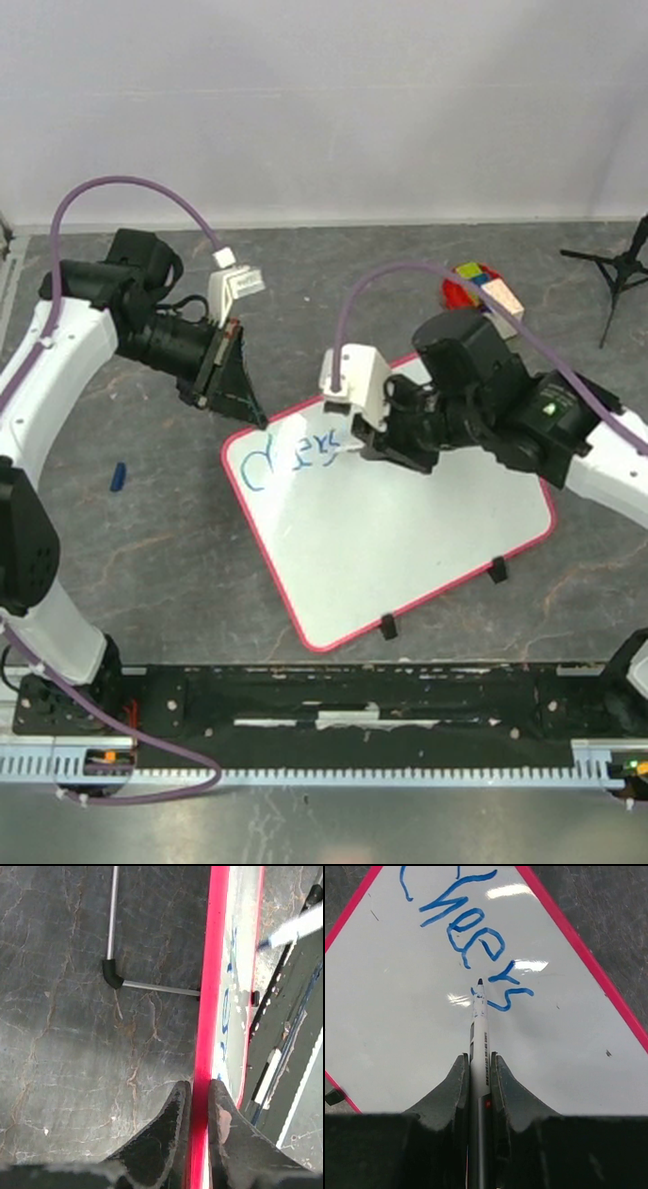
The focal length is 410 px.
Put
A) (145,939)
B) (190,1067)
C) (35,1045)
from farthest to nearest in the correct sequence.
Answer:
(190,1067)
(145,939)
(35,1045)

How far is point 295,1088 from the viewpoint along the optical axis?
50.4 centimetres

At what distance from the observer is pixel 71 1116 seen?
1.097 feet

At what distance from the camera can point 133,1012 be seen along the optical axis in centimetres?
35.9

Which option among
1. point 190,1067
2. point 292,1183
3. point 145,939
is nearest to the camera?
point 292,1183

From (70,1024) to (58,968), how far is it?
44 millimetres

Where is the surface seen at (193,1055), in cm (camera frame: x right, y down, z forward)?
(3.3, 2.8, 40.4)

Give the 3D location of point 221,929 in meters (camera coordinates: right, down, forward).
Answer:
(0.021, -0.033, 0.139)

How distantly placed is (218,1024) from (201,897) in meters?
0.275

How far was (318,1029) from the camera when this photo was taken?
0.525 metres

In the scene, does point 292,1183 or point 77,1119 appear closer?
point 292,1183

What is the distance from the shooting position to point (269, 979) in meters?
0.462

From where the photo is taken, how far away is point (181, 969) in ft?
1.261

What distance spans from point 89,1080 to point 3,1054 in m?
0.071

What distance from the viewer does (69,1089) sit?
1.085ft

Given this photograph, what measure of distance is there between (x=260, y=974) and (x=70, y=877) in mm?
230

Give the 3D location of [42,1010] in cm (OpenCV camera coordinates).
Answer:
(-8.7, -1.2, 31.4)

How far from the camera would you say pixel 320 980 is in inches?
20.37

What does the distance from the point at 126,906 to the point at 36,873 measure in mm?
75

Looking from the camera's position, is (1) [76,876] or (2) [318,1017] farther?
(2) [318,1017]

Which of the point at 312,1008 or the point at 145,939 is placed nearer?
the point at 145,939

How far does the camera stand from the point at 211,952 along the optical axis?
0.140 m

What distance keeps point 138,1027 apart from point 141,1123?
8.8 centimetres
